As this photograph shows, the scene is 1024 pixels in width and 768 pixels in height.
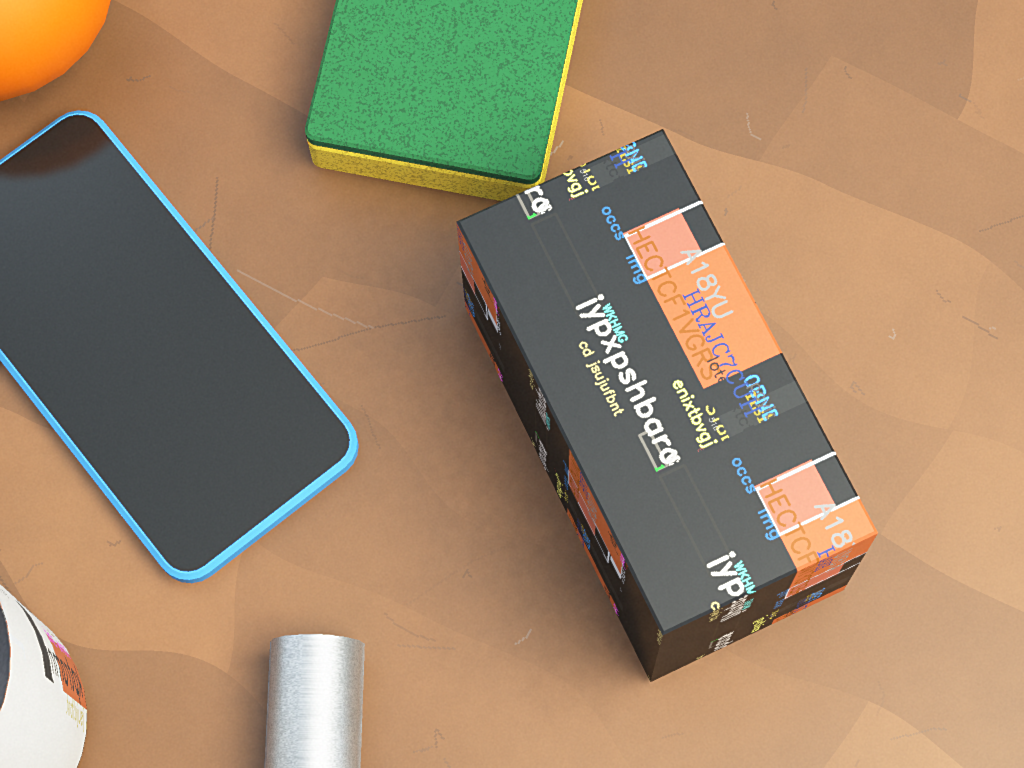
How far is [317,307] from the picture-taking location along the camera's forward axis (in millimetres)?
718

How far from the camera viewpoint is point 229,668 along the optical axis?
0.69 m

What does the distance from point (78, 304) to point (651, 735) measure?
21.3cm

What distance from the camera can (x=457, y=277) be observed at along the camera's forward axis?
0.72 meters

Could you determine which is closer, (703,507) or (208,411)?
(703,507)

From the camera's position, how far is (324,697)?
65.8cm

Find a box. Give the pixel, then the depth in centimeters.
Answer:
(660, 404), 62.8 centimeters

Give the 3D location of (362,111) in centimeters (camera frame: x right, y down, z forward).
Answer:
(-4.5, -8.1, 70.8)

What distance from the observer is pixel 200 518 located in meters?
0.69

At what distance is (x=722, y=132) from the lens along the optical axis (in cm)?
73.2

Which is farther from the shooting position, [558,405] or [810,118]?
[810,118]

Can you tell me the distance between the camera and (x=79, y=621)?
69.1cm

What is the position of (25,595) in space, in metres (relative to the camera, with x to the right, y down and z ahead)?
(-0.142, 0.062, 0.694)

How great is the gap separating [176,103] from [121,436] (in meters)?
0.11

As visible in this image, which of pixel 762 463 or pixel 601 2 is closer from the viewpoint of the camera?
pixel 762 463

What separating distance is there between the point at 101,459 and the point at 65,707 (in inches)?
3.23

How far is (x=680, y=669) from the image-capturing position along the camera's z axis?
0.69 m
